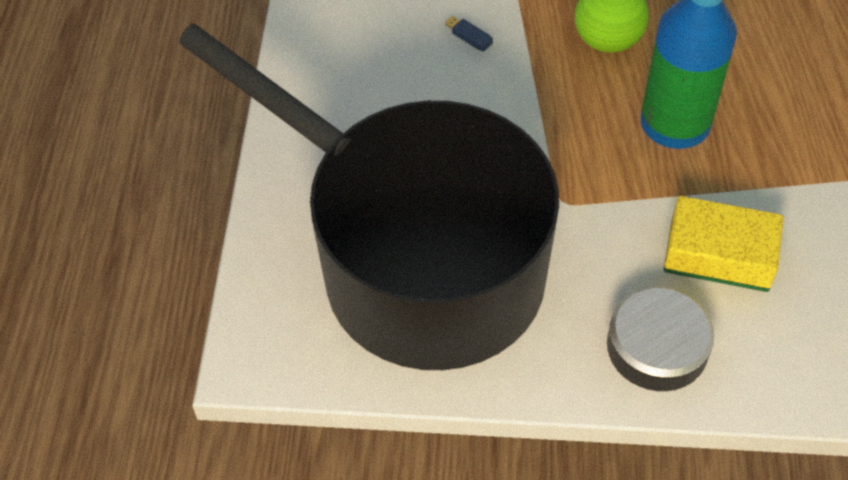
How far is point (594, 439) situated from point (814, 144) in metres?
0.366

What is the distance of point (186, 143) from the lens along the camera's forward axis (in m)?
1.995

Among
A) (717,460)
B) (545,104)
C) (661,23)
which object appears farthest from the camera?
(717,460)

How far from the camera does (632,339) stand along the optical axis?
1.014m

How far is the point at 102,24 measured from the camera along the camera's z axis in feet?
7.034

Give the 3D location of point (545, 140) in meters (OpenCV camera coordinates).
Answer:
(0.114, -0.094, 1.175)

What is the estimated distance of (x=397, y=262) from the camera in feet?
3.595

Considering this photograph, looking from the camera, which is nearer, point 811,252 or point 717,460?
point 811,252

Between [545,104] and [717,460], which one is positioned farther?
[717,460]

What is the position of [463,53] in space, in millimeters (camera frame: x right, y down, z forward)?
(39, -185, 1238)

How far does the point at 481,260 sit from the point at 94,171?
1.049 metres

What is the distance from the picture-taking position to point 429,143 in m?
1.096

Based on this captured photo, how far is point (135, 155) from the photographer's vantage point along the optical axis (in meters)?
1.983

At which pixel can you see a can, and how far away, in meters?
(660,339), 1.013 meters

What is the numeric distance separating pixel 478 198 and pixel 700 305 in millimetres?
225

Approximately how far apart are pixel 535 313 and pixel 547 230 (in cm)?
7.2

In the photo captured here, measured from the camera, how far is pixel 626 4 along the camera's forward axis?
1.185 m

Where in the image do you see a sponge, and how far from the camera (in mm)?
[724, 243], 1062 mm

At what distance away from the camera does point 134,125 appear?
2.018m
